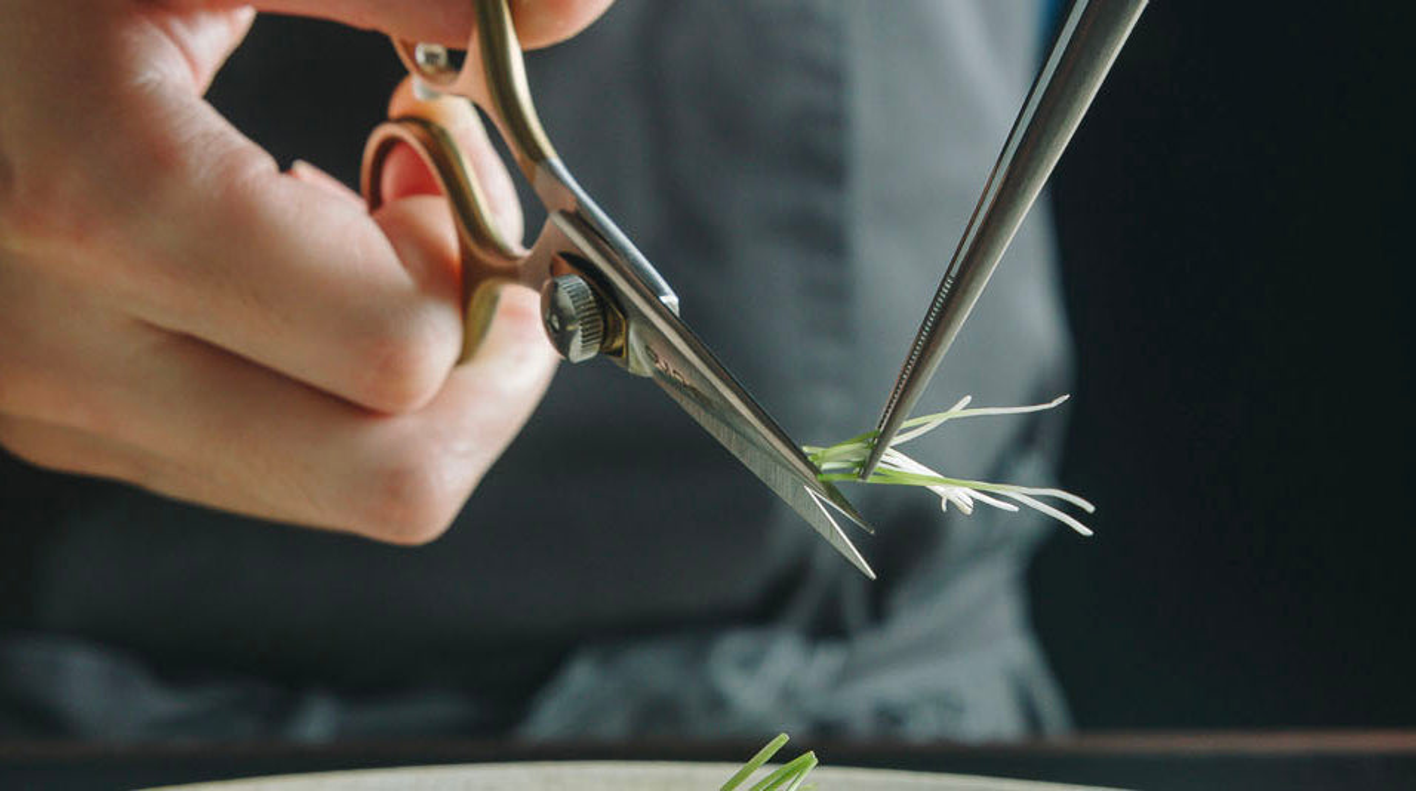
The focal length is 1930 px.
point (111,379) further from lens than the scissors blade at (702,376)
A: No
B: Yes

B

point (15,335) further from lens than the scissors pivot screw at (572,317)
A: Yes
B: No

A

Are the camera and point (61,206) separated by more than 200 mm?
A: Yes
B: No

A

